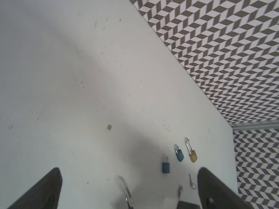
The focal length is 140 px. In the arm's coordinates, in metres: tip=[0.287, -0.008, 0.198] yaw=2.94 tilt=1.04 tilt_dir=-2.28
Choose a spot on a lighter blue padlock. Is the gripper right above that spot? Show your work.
Lighter blue padlock: at (179, 154)
Spot straight below the gripper: (51, 164)
Offset right in the image ≈ 0.346 m
Offset up in the image ≈ 0.019 m
Image right, in the arm's axes = (cos(yaw), sin(yaw)) = (cos(2.94), sin(2.94)) = (-0.980, 0.200)
Image up, in the arm's axes = (-sin(yaw), cos(yaw)) = (-0.200, -0.980)
Move = offset right * image right + offset up * image up = 0.346 * (-0.980, 0.200) + 0.019 * (-0.200, -0.980) = (-0.343, 0.051) m
New position = tip + move = (0.287, -0.008) + (-0.343, 0.051) = (-0.056, 0.043) m
Length of the move = sqrt((-0.343)^2 + 0.051^2) = 0.347 m
Lined up (within 0.02 m)? 0.347 >= 0.02, so no
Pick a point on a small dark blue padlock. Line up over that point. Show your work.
Small dark blue padlock: at (166, 166)
Spot straight below the gripper: (51, 164)
Offset right in the image ≈ 0.280 m
Offset up in the image ≈ -0.010 m
Image right, in the arm's axes = (cos(yaw), sin(yaw)) = (cos(2.94), sin(2.94)) = (-0.980, 0.200)
Image up, in the arm's axes = (-sin(yaw), cos(yaw)) = (-0.200, -0.980)
Move = offset right * image right + offset up * image up = 0.280 * (-0.980, 0.200) + (-0.010) * (-0.200, -0.980) = (-0.272, 0.066) m
New position = tip + move = (0.287, -0.008) + (-0.272, 0.066) = (0.015, 0.058) m
Length of the move = sqrt((-0.272)^2 + 0.066^2) = 0.280 m
Lined up before the move (within 0.02 m)? 0.280 >= 0.02, so no
